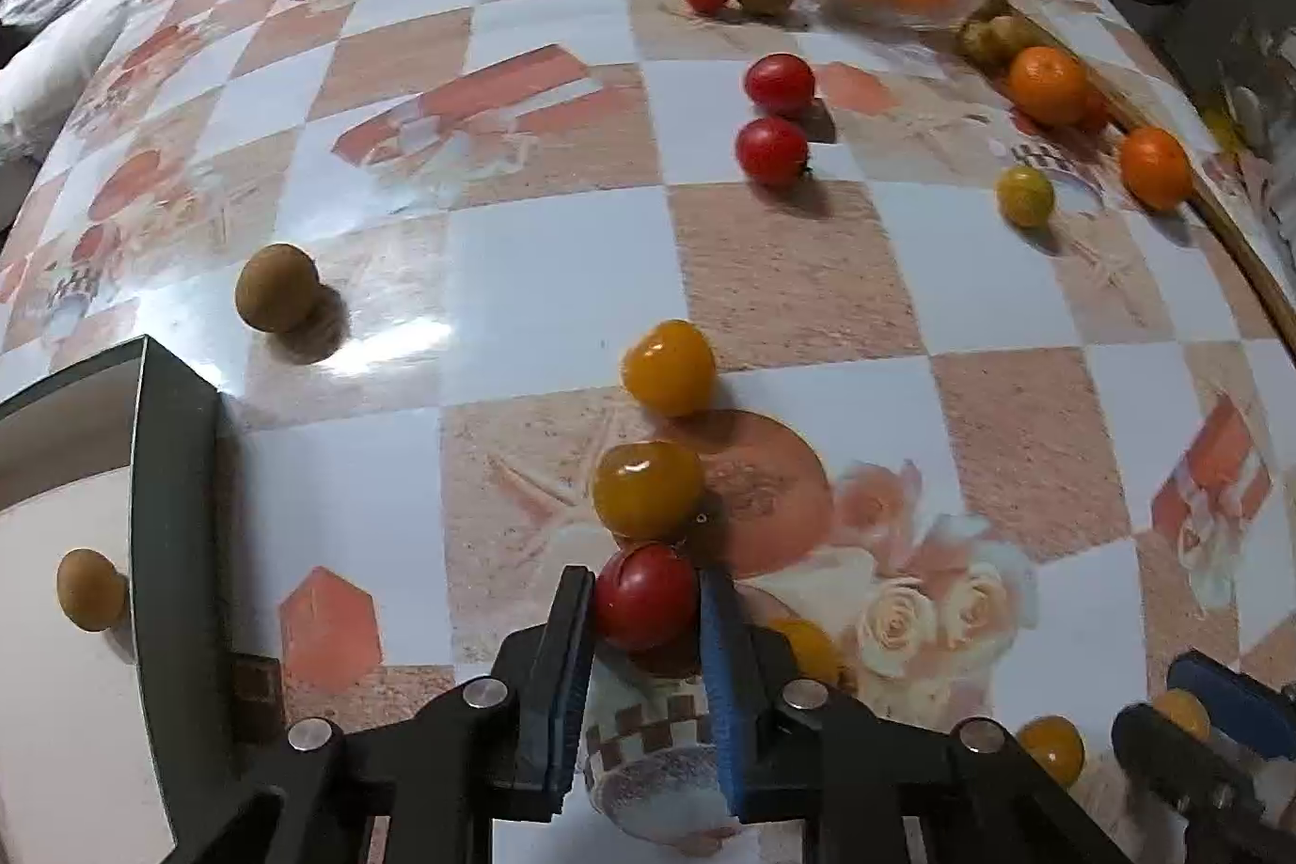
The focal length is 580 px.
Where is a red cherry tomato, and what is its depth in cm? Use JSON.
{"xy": [647, 607], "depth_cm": 11.1}
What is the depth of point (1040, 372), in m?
0.15
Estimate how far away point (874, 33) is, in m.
0.20
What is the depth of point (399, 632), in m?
0.12
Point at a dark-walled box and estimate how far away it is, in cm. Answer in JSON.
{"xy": [172, 450], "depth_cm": 11.5}
